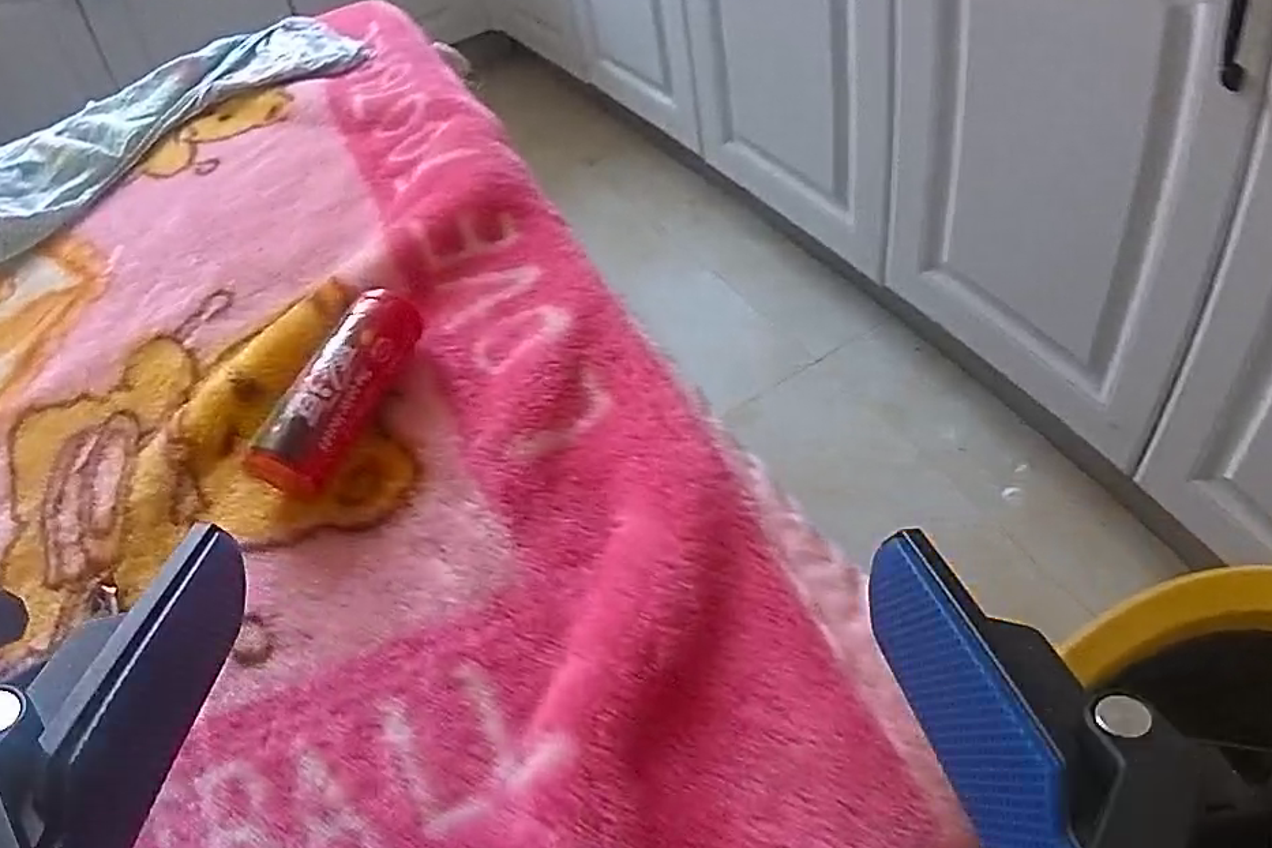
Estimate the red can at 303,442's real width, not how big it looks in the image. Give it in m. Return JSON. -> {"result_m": 0.032}
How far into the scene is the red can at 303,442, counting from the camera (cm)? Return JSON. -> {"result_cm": 29.4}
